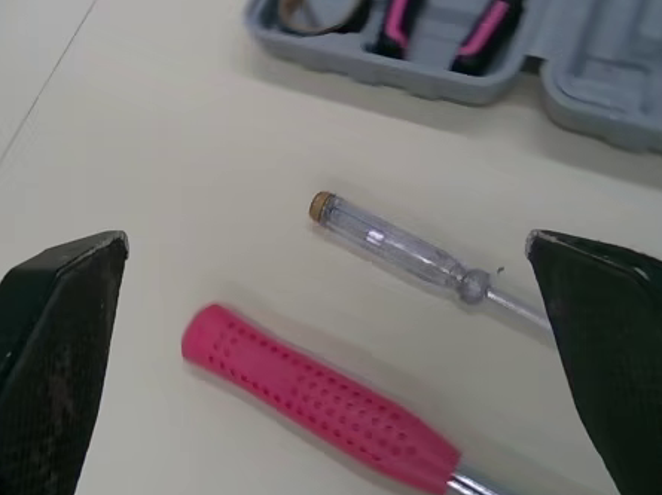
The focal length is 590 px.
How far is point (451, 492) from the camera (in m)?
0.180
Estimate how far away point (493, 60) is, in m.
0.221
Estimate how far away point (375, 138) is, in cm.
23.4
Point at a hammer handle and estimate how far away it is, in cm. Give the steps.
Pixel: (322, 402)
Opposite edges: (189, 322), (451, 476)
Span in the image = sqrt((451 - 189)^2 + (476 - 322)^2) = 304 px
True span: about 10.1 cm
Depth = focal length * true span / span in the image = 590 * 10.1 / 304 = 19.6 cm
